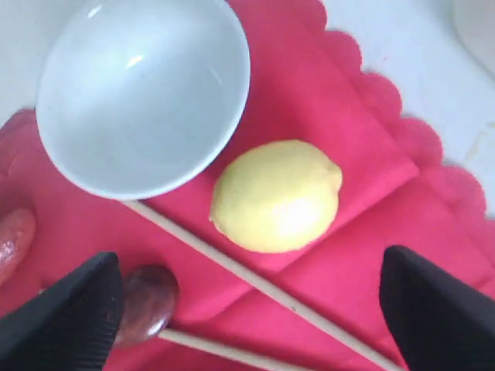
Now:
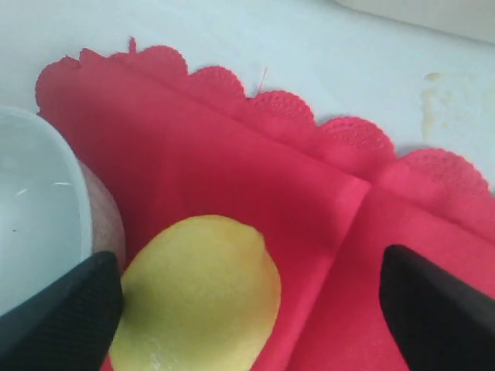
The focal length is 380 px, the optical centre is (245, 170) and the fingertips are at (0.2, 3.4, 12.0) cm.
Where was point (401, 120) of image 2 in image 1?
[457, 142]
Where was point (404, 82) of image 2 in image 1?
[471, 118]
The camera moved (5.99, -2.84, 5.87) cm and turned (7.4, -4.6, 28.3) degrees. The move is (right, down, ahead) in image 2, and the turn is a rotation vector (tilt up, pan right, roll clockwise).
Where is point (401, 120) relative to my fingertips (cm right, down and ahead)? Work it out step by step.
Match in image 1: (457, 142)
Lens distortion: small
With the camera's turn undone = (457, 142) rotated by (-7.4, 4.6, -28.3) degrees = (465, 82)
Shift in x = 465 - 401 = 64 px
Pixels from centre = 465 - 245 = 220 px
Depth = (focal length * move right - pixels from centre * move ahead) / shift = (380 * 5.99 - 220 * 5.87) / 64 = (2276.2 - 1291.4) / 64 = 984.8 / 64 = 15.4 cm
Right of the camera = (x - centre x) * depth / focal length = (401 - 245) * 15.4 / 380 = 6.3 cm
Down from the camera = (y - centre y) * depth / focal length = (120 - 170) * 15.4 / 380 = -2.0 cm
From the fingertips = (right, down, depth) - fingertips = (6.3, -2.0, 15.4) - (0.2, 3.4, 12.0) = (6.1, -5.4, 3.4) cm
Between the fingers? no
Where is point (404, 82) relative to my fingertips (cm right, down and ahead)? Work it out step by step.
Match in image 1: (471, 118)
Lens distortion: small
With the camera's turn undone = (471, 118) rotated by (-7.4, 4.6, -28.3) degrees = (464, 54)
Shift in x = 464 - 404 = 60 px
Pixels from centre = 464 - 245 = 219 px
Depth = (focal length * move right - pixels from centre * move ahead) / shift = (380 * 5.99 - 219 * 5.87) / 60 = (2276.2 - 1285.53) / 60 = 990.67 / 60 = 16.5 cm
Right of the camera = (x - centre x) * depth / focal length = (404 - 245) * 16.5 / 380 = 6.9 cm
Down from the camera = (y - centre y) * depth / focal length = (82 - 170) * 16.5 / 380 = -3.8 cm
From the fingertips = (right, down, depth) - fingertips = (6.9, -3.8, 16.5) - (0.2, 3.4, 12.0) = (6.7, -7.2, 4.5) cm
Between the fingers? no
